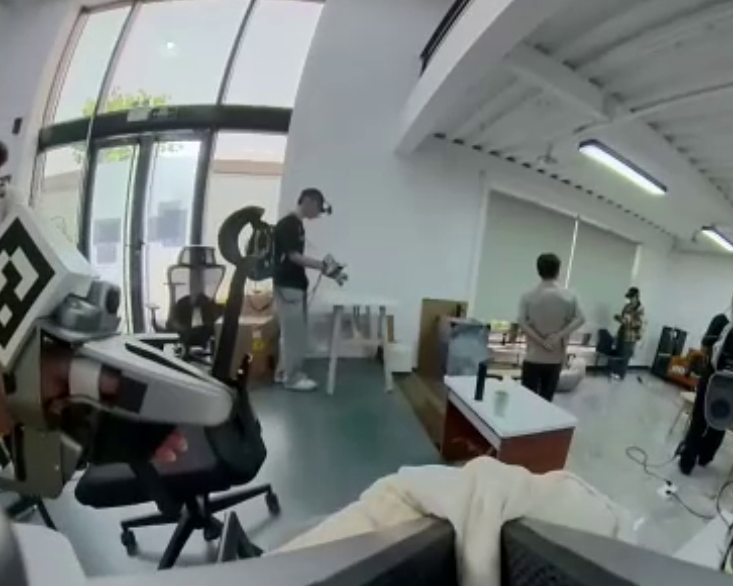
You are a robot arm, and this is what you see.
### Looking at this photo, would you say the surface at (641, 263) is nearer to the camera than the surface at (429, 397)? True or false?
false

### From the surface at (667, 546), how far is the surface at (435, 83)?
roughly 11.4 feet

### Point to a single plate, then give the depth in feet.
This photo doesn't show any single plate.

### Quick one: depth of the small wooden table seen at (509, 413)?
roughly 3.5 feet

